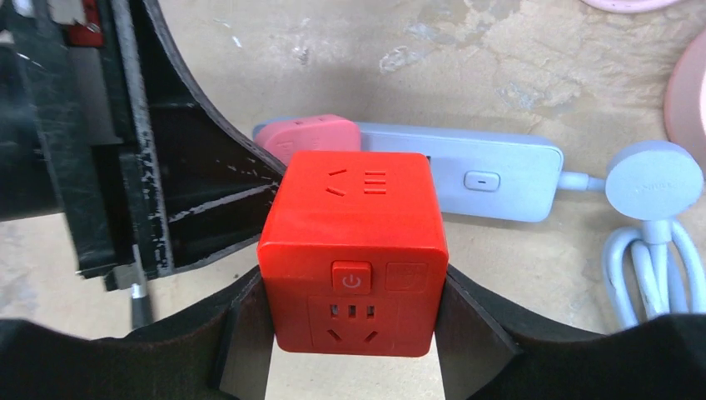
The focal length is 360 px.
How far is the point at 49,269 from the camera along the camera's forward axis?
31.1cm

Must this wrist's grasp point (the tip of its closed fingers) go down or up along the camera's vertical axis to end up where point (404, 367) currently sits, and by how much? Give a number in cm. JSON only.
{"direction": "down", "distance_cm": 8.5}

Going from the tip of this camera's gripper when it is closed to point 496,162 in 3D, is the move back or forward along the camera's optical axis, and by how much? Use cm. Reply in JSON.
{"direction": "forward", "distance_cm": 4.6}

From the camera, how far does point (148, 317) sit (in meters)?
0.282

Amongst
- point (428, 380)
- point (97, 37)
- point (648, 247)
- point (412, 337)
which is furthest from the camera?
point (428, 380)

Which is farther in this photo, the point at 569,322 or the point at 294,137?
the point at 569,322

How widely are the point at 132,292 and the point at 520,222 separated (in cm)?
29.0

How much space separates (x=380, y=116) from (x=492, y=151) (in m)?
0.077

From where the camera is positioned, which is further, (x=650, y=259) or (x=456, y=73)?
(x=456, y=73)

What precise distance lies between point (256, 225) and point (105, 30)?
92 mm

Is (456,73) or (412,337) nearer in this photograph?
(412,337)

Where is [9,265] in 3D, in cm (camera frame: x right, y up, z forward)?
(-31.4, -5.4, 32.1)

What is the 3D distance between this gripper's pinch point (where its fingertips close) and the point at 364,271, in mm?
41

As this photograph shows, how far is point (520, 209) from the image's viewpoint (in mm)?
196

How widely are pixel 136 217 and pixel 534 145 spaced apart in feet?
0.593

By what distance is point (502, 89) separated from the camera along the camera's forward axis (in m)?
0.217

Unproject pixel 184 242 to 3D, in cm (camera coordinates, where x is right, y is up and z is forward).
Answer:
(-7.0, -1.5, 14.3)

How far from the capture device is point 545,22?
0.209 m

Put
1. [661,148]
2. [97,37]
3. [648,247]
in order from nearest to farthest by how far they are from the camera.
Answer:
[97,37] < [661,148] < [648,247]

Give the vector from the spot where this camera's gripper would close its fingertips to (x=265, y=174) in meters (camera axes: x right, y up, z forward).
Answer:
(-0.040, 0.040, 0.011)

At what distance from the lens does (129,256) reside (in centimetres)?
11.9

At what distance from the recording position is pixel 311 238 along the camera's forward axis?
10.8 centimetres

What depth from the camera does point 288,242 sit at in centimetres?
10.7

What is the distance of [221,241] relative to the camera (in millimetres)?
154

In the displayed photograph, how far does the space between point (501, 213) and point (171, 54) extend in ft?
0.558

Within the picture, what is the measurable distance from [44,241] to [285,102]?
25.1 centimetres

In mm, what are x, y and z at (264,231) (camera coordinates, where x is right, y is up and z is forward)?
(-30, -8, 113)
